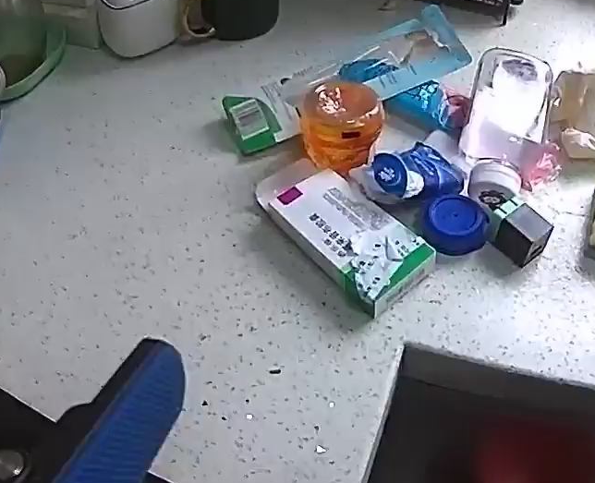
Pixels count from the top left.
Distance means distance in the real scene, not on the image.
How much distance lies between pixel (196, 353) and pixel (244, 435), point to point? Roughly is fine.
approximately 63 mm
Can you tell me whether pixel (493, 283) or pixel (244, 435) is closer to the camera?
pixel (244, 435)
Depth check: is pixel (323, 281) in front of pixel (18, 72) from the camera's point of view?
yes
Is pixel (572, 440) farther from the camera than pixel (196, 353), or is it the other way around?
pixel (572, 440)
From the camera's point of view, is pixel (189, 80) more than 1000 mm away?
no
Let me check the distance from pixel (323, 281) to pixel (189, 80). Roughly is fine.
approximately 262 mm
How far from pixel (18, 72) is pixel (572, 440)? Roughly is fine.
approximately 639 mm
